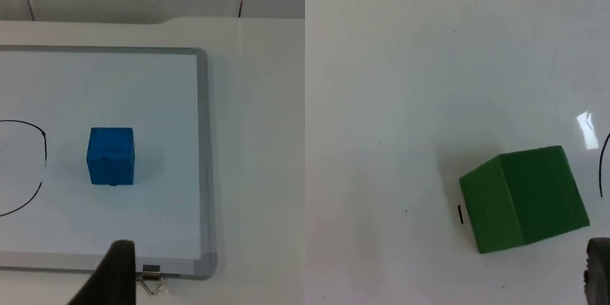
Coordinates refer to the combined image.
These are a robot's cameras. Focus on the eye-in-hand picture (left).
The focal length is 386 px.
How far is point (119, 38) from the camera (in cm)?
67.8
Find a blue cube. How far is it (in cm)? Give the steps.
Location: (111, 155)
Endpoints: (110, 185), (111, 128)
Span in pixels = sqrt((111 - 110)**2 + (185 - 128)**2) = 57 px
Real span ~ 6.8 cm
Depth = focal length * real span / span in pixels = 386 * 6.8 / 57 = 46.0 cm
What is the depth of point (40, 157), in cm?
49.8
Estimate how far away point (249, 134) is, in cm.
51.8
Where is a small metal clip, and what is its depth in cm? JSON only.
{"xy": [152, 279], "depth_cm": 39.3}
